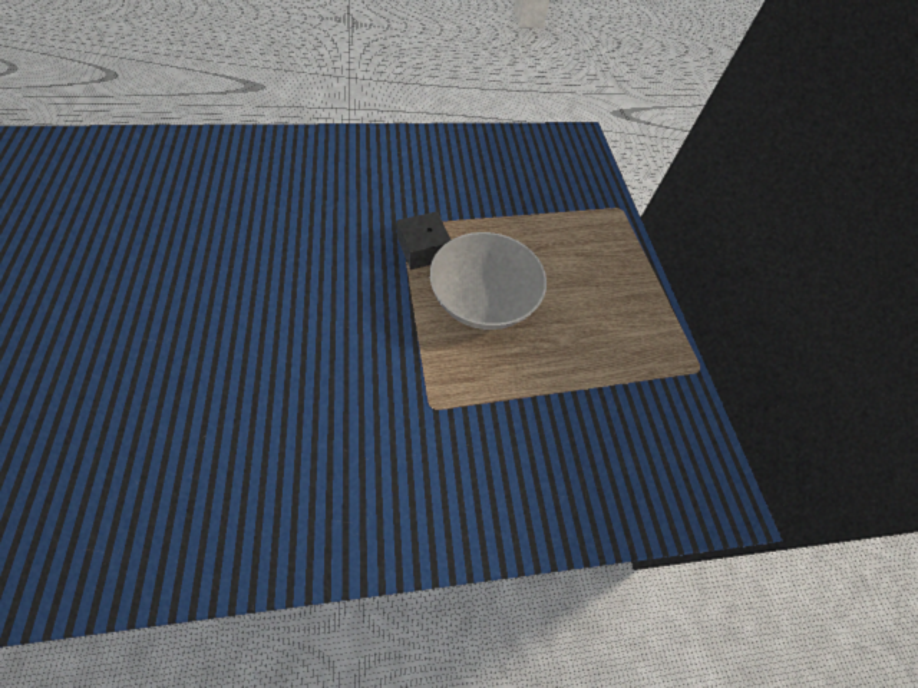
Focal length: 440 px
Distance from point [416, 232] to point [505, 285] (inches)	5.9
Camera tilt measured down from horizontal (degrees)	60
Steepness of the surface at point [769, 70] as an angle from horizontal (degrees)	90
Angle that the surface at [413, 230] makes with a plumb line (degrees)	90
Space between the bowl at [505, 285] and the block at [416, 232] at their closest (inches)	0.5
